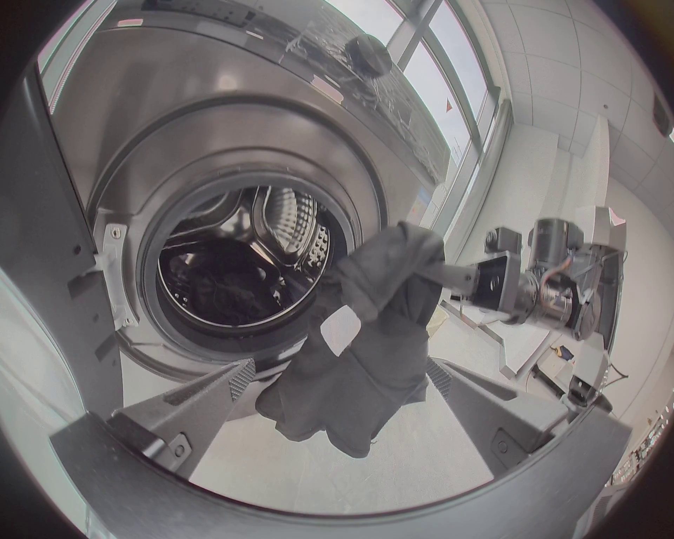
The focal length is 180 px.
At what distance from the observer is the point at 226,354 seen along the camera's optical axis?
0.873 ft

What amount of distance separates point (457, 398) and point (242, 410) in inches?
21.05

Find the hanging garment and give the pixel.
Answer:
(366, 351)

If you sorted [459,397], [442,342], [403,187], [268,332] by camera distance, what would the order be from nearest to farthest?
[459,397] → [403,187] → [268,332] → [442,342]

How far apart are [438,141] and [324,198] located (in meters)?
0.278

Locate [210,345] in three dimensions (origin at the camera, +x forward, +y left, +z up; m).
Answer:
(0.252, 0.209, -0.127)

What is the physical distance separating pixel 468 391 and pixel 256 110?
250mm

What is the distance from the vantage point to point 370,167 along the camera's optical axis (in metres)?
0.234

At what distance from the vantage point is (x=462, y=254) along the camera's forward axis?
1.981 m

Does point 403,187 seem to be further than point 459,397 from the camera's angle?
Yes

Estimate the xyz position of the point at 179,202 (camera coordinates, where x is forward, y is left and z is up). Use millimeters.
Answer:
(133, 148, 63)

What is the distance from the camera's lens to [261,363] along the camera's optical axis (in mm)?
320

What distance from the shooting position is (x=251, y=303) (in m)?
0.390

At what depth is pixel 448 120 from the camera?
114.2 cm

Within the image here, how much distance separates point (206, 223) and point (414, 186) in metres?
0.471

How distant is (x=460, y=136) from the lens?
4.419 feet

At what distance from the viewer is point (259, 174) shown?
165 mm

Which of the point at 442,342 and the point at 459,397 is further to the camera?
the point at 442,342

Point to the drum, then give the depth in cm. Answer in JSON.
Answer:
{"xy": [231, 275], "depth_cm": 42.4}
